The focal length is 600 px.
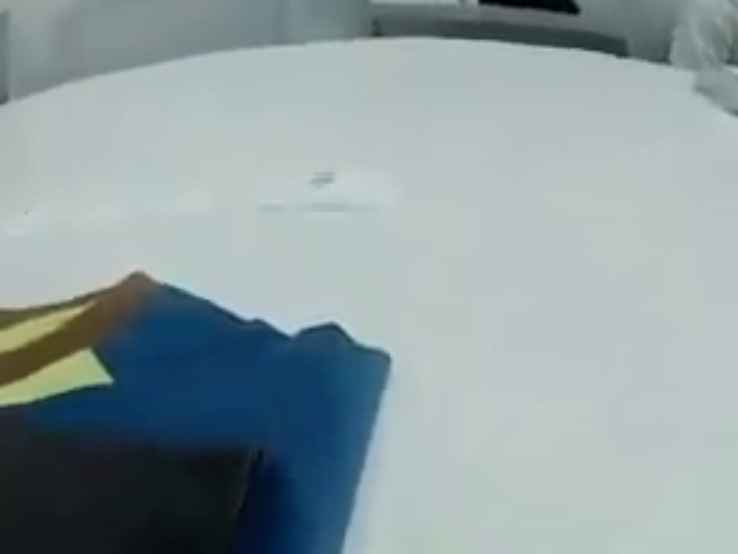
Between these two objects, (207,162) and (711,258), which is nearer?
(711,258)

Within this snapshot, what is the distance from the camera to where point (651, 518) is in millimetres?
147

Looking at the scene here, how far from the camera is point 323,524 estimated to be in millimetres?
139

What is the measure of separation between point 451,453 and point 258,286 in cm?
12.0

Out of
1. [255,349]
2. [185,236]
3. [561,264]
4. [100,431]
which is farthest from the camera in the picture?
[185,236]

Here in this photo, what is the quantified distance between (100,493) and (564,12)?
2.00 meters

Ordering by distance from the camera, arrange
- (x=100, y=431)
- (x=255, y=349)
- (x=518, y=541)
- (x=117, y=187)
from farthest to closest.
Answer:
(x=117, y=187), (x=255, y=349), (x=100, y=431), (x=518, y=541)

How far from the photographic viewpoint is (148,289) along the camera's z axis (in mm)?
244

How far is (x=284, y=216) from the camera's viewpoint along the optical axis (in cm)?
31.3

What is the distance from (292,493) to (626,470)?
0.329ft

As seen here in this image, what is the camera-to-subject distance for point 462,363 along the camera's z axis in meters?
0.20

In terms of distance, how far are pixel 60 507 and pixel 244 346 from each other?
86 millimetres

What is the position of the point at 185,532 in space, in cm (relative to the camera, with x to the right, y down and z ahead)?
(-4.7, 6.5, 13.7)

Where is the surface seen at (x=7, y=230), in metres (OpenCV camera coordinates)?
(-0.236, -0.046, 0.350)

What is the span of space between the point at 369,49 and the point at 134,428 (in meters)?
0.70

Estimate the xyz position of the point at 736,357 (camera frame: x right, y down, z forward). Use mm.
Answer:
(151, 19, 210)

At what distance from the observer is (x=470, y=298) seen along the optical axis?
240 mm

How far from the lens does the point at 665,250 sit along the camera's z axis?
0.28 m

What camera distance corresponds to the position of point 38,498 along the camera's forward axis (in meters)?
0.15

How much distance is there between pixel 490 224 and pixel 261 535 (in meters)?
0.21

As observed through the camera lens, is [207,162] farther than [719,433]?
Yes

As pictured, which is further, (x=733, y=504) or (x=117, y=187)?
(x=117, y=187)

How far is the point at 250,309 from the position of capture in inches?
9.35
